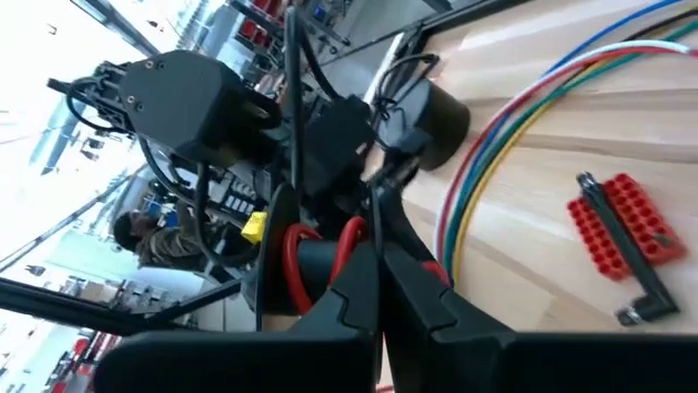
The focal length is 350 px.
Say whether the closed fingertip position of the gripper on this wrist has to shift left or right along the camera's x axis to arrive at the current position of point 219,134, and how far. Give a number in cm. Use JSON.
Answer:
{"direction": "left", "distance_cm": 8.7}

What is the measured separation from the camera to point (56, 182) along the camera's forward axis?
13.770ft

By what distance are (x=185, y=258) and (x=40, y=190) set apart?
118.14 inches

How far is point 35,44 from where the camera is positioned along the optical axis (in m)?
3.454

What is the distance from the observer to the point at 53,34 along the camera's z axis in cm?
357.2

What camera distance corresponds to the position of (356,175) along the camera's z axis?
0.782 ft

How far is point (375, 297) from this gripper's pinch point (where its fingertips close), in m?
0.040

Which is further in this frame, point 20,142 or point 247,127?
point 20,142

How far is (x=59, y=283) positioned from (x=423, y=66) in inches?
210.89

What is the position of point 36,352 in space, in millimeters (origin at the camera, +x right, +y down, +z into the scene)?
(-3337, 1698, 3776)

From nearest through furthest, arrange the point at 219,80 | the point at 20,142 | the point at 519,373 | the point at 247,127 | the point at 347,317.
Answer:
the point at 519,373 < the point at 347,317 < the point at 219,80 < the point at 247,127 < the point at 20,142

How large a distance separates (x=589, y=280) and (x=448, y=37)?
48.4cm

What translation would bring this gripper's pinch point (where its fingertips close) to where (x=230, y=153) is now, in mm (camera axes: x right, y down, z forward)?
(-87, -45, 122)

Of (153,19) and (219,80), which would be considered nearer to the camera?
(219,80)

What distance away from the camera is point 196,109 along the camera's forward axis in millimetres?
201

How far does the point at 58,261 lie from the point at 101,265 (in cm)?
45.1

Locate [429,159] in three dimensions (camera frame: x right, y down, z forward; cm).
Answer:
(10.6, -4.4, 46.4)

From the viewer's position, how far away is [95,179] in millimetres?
4472

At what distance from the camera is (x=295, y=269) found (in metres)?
0.117

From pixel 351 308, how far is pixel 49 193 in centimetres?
540.4

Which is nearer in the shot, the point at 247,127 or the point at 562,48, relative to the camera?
the point at 247,127

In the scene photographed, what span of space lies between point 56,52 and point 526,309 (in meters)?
4.899

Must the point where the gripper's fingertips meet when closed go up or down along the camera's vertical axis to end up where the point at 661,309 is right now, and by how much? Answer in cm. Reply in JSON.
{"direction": "down", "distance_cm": 4.8}

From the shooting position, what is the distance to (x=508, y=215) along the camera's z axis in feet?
1.115

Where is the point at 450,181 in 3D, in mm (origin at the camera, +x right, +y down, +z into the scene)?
(128, -15, 438)

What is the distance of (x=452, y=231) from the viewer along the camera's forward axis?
389 mm

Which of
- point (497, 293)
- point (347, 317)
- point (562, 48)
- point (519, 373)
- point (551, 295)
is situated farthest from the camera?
point (562, 48)
